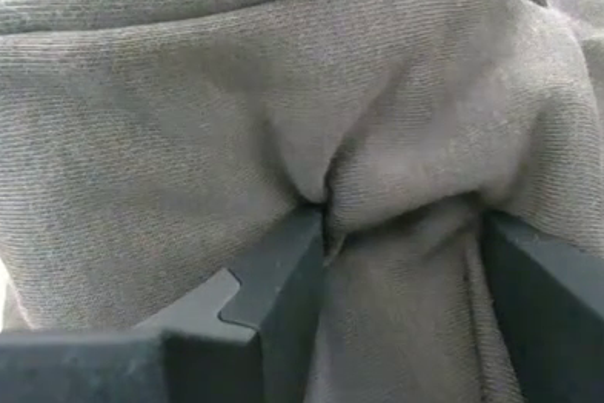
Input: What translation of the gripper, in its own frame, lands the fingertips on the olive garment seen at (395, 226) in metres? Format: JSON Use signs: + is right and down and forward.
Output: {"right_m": -0.003, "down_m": -0.003, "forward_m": -0.004}
